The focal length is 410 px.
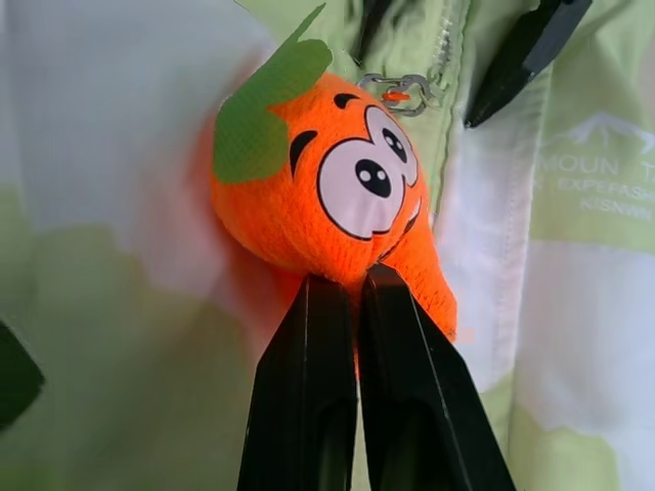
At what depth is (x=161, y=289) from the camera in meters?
0.094

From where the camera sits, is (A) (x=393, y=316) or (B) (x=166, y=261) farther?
(B) (x=166, y=261)

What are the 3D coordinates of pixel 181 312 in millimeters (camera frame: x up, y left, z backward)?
(-16, 33, -95)

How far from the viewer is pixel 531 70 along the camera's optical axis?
0.154 metres

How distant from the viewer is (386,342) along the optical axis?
0.067m

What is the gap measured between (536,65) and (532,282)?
0.272 ft

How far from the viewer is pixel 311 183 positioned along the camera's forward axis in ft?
0.264

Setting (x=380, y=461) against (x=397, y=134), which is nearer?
(x=380, y=461)

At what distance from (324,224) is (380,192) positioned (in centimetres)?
1.6

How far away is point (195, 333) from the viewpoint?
96mm

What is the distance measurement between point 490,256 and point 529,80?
2.82 inches

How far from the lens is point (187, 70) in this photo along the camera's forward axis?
10.8 cm

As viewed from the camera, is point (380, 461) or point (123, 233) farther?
point (123, 233)

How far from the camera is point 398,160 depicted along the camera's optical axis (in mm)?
95

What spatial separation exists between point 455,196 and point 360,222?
80 mm

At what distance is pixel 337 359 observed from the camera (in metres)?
0.064

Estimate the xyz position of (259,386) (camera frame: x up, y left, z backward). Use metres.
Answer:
(-0.022, 0.010, -0.064)

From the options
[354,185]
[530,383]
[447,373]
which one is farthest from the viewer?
[530,383]

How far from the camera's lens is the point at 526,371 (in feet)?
0.463

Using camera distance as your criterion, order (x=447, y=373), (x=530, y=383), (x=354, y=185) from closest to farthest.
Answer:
(x=447, y=373) < (x=354, y=185) < (x=530, y=383)

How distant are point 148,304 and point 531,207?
0.460 feet

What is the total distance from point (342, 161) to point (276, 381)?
0.150ft

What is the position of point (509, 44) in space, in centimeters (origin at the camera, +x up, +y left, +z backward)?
(7.9, -7.4, -16.0)
